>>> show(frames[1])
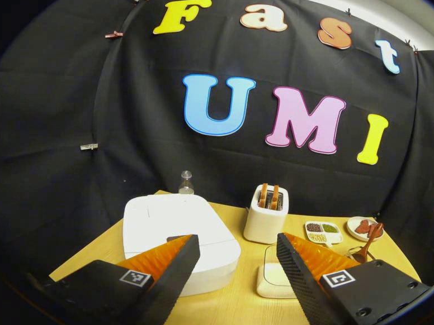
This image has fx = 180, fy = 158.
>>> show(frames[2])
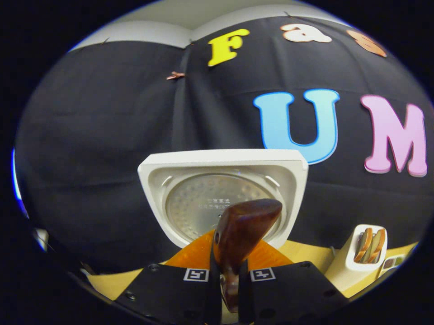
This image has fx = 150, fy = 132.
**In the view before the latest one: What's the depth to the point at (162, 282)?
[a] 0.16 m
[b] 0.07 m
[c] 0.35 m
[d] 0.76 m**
[b]

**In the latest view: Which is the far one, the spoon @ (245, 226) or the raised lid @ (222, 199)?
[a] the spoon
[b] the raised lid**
[b]

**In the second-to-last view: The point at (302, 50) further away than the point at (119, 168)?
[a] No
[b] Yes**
[a]

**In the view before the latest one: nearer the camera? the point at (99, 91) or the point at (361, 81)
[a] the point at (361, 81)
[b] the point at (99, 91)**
[a]

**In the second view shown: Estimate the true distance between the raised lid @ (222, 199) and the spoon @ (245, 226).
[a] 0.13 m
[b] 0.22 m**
[a]

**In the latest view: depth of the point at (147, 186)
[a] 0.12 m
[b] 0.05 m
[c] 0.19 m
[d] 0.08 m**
[c]

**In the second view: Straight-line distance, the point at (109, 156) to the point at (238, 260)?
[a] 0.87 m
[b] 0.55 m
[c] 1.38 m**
[a]

